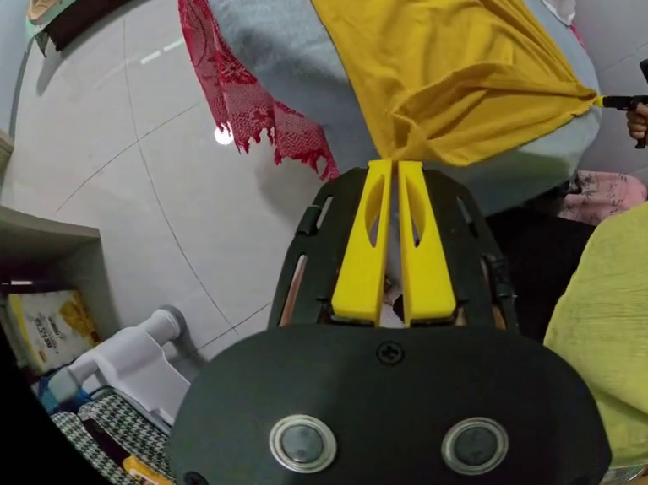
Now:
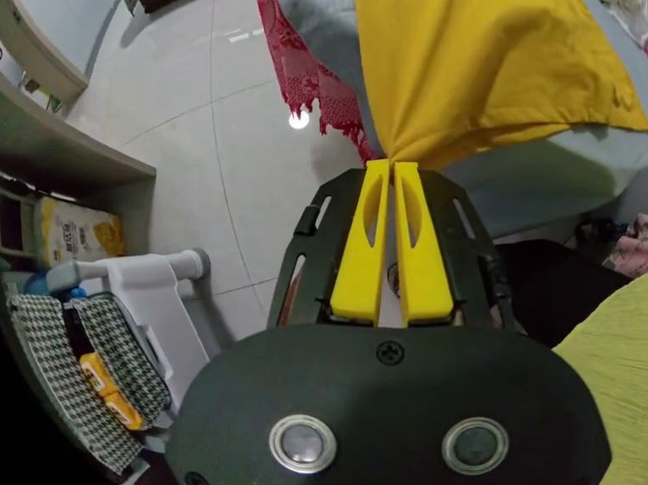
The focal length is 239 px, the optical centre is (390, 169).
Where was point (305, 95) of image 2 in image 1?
[253, 128]
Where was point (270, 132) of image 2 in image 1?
[207, 162]
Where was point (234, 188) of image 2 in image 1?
[184, 231]
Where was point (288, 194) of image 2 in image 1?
[242, 225]
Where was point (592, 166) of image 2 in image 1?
[551, 161]
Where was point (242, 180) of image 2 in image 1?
[189, 220]
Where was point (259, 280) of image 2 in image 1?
[239, 321]
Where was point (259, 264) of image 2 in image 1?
[233, 304]
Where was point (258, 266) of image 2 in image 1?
[233, 306]
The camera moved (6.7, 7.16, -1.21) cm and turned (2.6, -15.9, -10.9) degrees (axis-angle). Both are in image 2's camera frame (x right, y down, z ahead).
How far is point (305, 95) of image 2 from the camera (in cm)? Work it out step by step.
Match in image 1: (253, 128)
Lens distortion: too large to triangulate
Estimated depth ≈ 54.8 cm
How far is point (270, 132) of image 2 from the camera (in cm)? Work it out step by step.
Match in image 1: (207, 162)
Lens distortion: too large to triangulate
Estimated depth ≈ 117.8 cm
